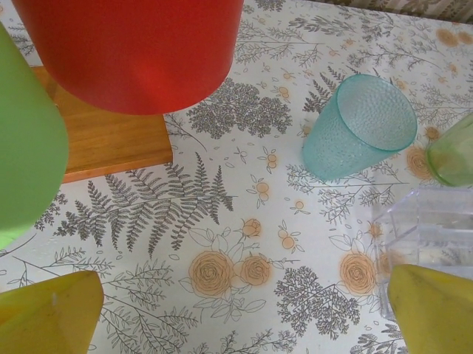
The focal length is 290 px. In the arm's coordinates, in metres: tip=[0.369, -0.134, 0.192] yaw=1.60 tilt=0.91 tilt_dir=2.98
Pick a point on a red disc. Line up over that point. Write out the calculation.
Red disc: at (133, 51)
Going straight down, the gripper lands at: (197, 299)
Gap right in the image: about -0.041 m
Gap up in the image: about 0.063 m
Image right, in the arm's axes = (cos(yaw), sin(yaw)) = (cos(1.60), sin(1.60)) = (-0.029, 1.000)
Image up, in the arm's axes = (-sin(yaw), cos(yaw)) = (-1.000, -0.029)
Move = gap right * image right + gap up * image up = -0.041 * (-0.029, 1.000) + 0.063 * (-1.000, -0.029) = (-0.062, -0.043) m
Goal = tip + move = (0.369, -0.134) + (-0.062, -0.043) = (0.307, -0.177) m
Distance to move = sqrt((-0.062)^2 + (-0.043)^2) = 0.075 m
Lined up to begin with (within 0.02 m)? 0.075 >= 0.02, so no
